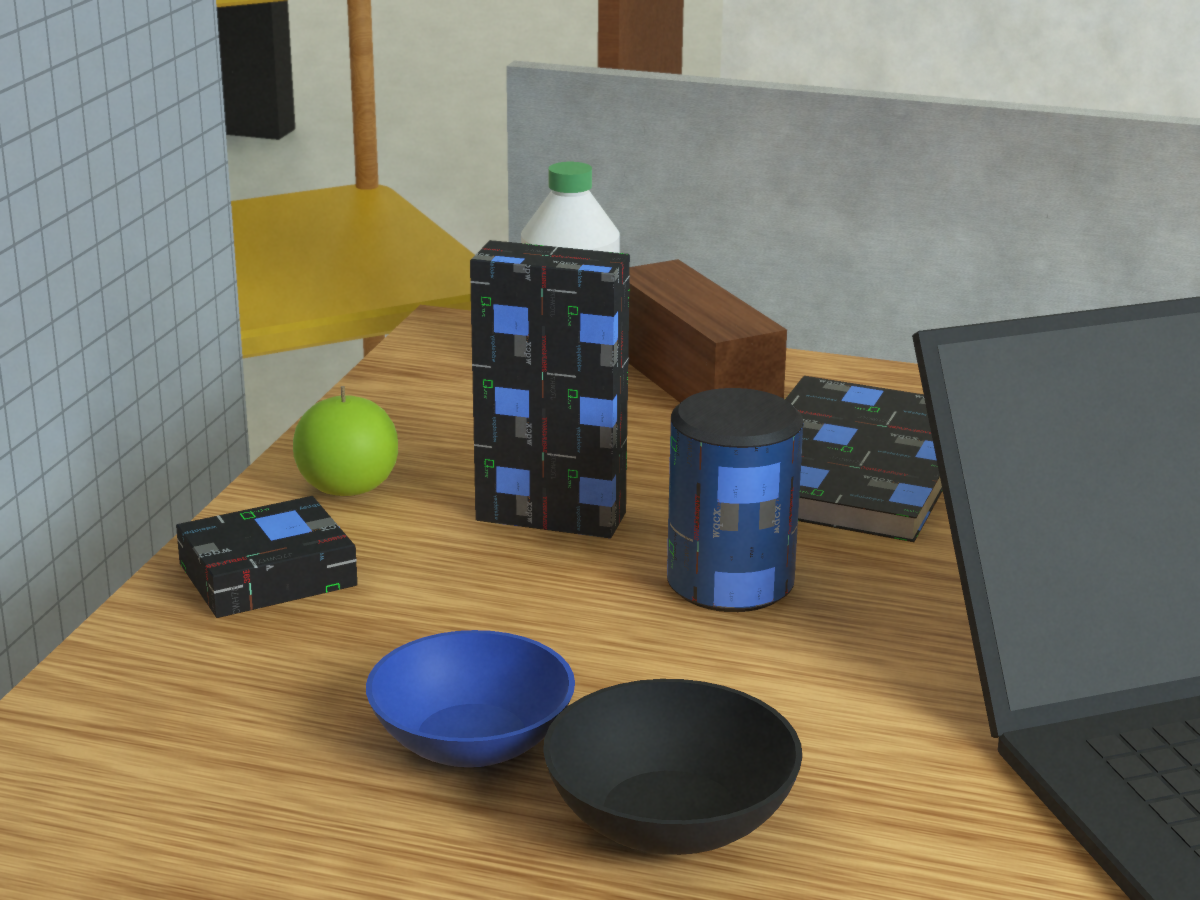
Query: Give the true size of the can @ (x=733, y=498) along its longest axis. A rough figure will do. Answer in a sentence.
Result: Along its longest axis, the can @ (x=733, y=498) measures 126mm.
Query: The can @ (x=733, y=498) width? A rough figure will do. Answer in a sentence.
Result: The real width of the can @ (x=733, y=498) is roughly 72mm.
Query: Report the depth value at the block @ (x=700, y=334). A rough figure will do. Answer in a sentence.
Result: The block @ (x=700, y=334) is at a depth of 1358mm.
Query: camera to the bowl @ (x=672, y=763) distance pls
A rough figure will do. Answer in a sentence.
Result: The scene depth at the bowl @ (x=672, y=763) is 992mm.
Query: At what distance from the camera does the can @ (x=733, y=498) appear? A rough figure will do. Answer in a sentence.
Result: The depth of the can @ (x=733, y=498) is 1105mm.
